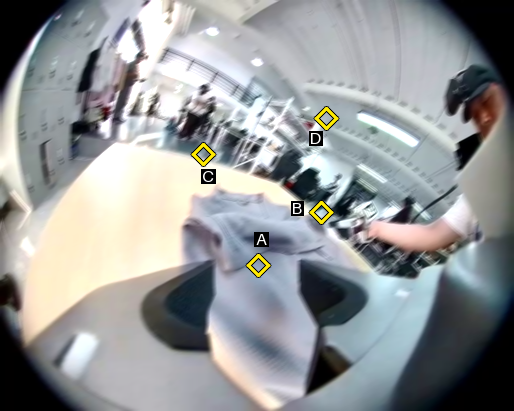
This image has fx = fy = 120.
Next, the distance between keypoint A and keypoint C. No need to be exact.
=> roughly 284 centimetres
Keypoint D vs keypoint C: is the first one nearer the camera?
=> no
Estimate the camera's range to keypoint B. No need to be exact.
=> roughly 467 centimetres
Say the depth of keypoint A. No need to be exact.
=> roughly 18 centimetres
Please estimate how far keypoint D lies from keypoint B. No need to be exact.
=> roughly 350 centimetres
